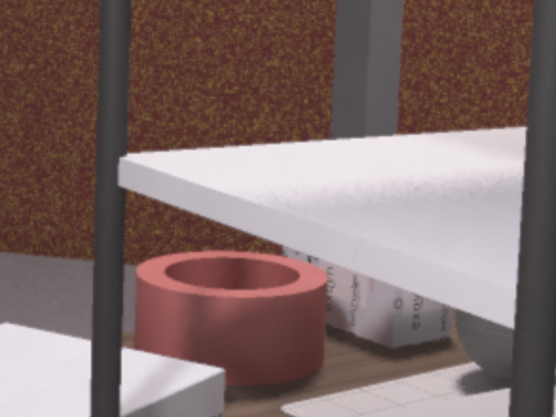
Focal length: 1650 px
Pixel <133, 395> lies at roughly 0.777 m from the camera.
A string stretched from pixel <435, 199> to pixel <133, 395> would measure 0.220 m.
Pixel <291, 408> appears at a camera distance of 0.839 m.
In camera coordinates, pixel <300, 217> has a depth of 0.581 m.
As for pixel <435, 199> and pixel <357, 300>, the farther away is pixel <357, 300>.
